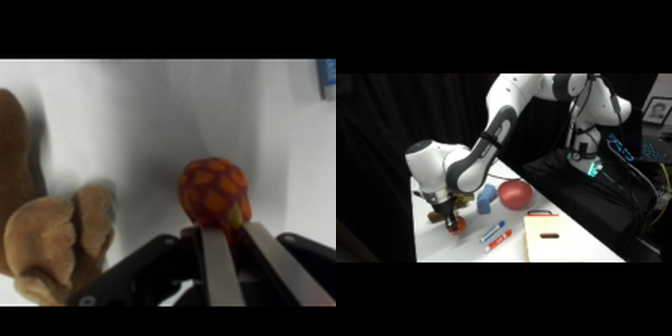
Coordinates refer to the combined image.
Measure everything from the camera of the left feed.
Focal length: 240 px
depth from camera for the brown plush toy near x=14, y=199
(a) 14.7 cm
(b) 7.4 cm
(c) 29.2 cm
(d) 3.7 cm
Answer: (a)
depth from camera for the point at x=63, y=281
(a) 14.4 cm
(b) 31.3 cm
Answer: (a)
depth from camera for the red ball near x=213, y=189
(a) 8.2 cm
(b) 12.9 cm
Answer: (b)
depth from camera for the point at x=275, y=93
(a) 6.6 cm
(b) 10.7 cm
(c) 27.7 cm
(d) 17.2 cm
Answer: (d)
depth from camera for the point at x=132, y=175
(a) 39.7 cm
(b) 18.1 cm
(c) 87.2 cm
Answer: (b)
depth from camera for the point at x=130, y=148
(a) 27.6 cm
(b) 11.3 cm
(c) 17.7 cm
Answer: (c)
